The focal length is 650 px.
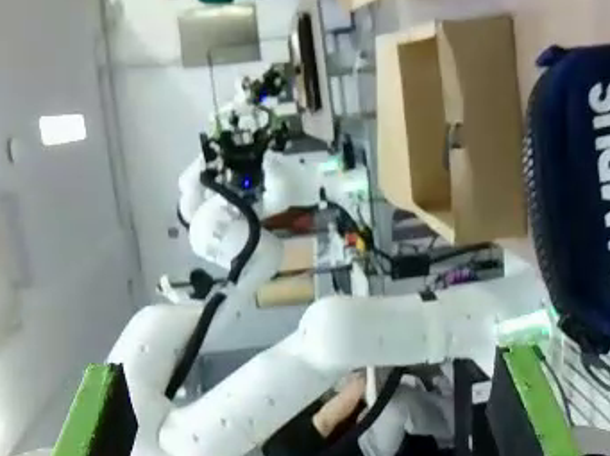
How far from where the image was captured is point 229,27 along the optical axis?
18.192 feet

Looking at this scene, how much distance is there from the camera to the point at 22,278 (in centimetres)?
337.3

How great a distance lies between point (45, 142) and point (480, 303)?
3606 mm

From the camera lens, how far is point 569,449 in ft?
0.332

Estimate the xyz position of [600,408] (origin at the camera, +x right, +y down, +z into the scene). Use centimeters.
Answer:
(39.1, 24.0, 78.2)

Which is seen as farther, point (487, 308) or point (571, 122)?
point (487, 308)

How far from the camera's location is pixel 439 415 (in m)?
2.875

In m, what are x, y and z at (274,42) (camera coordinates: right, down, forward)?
(-0.260, -1.636, 5.583)

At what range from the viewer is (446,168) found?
84.0 cm

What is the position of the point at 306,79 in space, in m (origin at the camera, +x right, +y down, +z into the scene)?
(0.010, -0.581, 2.515)

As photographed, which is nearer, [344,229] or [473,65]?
[473,65]

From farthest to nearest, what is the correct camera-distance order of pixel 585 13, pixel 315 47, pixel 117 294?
pixel 117 294
pixel 315 47
pixel 585 13

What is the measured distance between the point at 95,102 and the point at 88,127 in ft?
1.277

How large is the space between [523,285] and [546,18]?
525 mm

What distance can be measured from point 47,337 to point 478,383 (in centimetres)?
248.4

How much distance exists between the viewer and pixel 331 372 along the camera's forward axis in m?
0.947

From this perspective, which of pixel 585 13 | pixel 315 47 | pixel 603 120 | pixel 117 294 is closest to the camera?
pixel 603 120

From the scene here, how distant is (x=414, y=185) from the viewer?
0.857m

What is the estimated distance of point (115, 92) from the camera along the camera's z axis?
5.611 m

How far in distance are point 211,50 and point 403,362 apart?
5.040m

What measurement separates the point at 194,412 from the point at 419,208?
450 mm

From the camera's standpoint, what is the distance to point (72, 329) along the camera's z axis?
3981 millimetres

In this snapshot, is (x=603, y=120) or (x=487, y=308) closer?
(x=603, y=120)
